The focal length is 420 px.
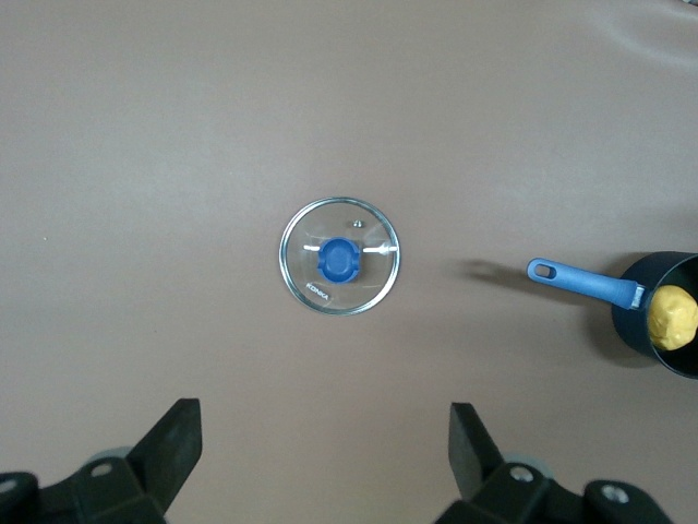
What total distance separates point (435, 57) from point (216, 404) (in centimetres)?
59.9

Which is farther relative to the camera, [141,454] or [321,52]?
[321,52]

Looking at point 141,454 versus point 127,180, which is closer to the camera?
point 141,454

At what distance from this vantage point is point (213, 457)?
0.65 metres

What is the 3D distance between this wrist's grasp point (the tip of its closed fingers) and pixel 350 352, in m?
0.47

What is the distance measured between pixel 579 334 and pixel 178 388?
0.61 m

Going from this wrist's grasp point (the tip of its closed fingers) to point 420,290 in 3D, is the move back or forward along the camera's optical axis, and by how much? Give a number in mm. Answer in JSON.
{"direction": "forward", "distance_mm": 460}

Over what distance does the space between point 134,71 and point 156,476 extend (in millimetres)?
626

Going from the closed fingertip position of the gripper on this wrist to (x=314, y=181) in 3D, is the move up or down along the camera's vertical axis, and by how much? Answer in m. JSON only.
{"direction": "up", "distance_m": 0.184}

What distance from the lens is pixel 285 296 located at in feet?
2.04

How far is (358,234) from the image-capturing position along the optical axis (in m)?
0.61

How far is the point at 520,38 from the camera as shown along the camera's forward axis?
589 mm

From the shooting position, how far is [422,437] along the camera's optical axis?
64.7 cm

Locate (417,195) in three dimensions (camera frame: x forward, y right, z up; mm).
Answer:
(610, 93, 102)

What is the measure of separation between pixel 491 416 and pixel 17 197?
769mm

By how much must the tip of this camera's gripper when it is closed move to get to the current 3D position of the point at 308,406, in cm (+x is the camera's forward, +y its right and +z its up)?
(47.6, -5.7, -15.0)

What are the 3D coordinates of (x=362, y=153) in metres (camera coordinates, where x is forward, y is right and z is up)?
(0.602, 0.015, 0.161)

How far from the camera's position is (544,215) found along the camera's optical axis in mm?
615

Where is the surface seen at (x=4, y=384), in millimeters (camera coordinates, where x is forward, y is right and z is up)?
(630, -522, -177)

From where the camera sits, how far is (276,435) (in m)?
0.64

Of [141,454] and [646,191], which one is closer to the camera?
[141,454]

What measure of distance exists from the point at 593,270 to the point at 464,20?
40.6 centimetres

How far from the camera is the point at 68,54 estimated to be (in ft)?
1.91

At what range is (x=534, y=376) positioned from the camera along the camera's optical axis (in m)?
0.64

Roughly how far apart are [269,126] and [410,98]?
20.2cm
